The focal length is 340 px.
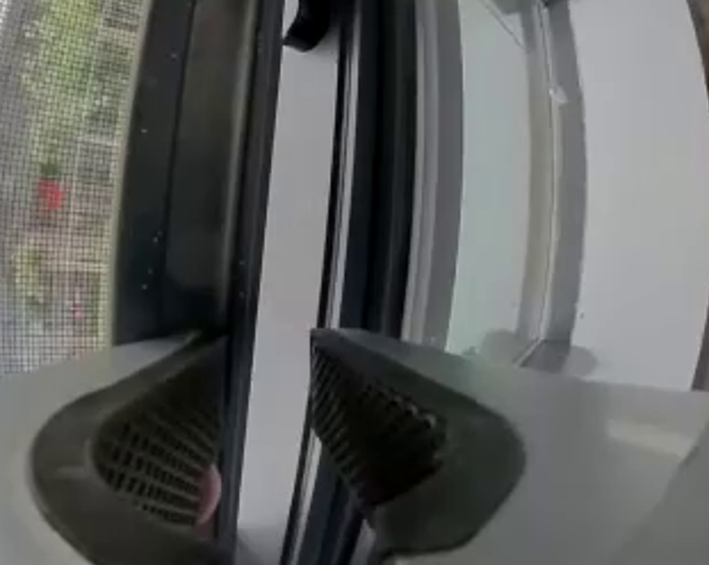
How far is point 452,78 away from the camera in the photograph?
16.9 centimetres

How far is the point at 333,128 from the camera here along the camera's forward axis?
14.7cm

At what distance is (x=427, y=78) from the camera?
0.486 ft

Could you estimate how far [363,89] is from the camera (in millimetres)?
141

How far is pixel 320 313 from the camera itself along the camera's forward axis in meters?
0.166

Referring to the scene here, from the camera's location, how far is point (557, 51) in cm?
73.5

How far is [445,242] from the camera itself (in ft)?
0.603

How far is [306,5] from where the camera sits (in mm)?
128
